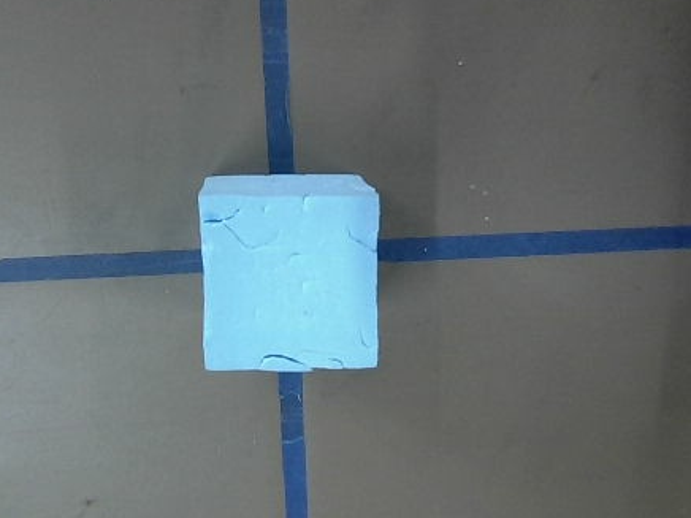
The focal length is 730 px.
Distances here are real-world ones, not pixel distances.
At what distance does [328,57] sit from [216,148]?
5.6 centimetres

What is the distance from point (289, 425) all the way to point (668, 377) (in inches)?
6.65

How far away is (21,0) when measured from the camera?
0.268 metres

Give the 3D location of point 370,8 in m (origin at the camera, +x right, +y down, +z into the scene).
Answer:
(0.009, -0.095, 0.282)

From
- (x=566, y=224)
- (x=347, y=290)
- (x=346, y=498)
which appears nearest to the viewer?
(x=347, y=290)

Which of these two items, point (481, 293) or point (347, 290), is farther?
point (481, 293)

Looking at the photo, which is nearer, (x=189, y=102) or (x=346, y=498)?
(x=189, y=102)

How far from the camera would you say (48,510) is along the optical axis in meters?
0.318

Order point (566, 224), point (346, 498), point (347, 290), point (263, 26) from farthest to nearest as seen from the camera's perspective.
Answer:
point (346, 498) > point (566, 224) > point (263, 26) > point (347, 290)

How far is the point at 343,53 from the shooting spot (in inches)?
11.20

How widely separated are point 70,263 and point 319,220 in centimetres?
11.8

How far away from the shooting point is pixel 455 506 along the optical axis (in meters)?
0.337

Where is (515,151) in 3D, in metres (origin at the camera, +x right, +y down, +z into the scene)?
(0.068, -0.043, 0.301)

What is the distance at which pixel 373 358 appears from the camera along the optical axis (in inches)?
9.84

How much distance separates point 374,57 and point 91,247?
136mm

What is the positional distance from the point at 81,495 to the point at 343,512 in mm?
118

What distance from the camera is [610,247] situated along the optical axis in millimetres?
314

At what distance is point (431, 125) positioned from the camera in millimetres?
295

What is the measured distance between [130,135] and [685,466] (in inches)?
11.28

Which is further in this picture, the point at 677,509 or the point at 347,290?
the point at 677,509

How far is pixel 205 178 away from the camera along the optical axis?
0.946ft

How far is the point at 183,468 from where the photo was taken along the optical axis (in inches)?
12.58

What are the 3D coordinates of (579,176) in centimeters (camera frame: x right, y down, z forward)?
(9.5, -3.3, 30.6)
